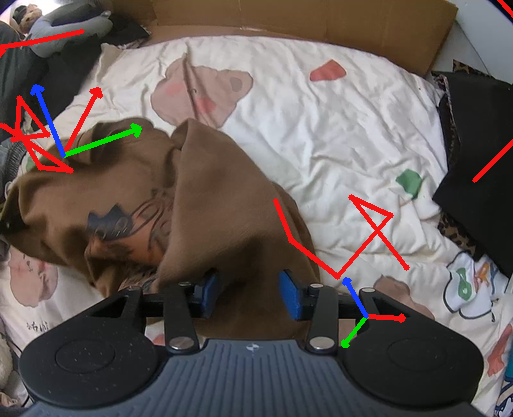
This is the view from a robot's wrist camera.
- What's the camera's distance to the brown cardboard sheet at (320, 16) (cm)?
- Roughly 34.4 centimeters
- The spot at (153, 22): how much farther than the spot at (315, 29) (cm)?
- Roughly 12.2 centimeters
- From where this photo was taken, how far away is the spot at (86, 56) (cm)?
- Roughly 37.2 centimeters
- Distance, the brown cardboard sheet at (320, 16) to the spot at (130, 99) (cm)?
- Roughly 41.3 centimeters
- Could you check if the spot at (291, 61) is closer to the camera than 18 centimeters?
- No
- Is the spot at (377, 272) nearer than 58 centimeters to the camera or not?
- Yes
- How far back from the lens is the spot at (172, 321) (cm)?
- Roughly 6.6 centimeters
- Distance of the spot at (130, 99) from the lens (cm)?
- Roughly 37.5 centimeters
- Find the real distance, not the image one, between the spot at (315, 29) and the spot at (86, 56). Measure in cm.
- Roughly 53.1 centimeters
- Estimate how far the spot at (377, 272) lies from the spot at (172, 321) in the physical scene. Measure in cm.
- Roughly 24.9 centimeters
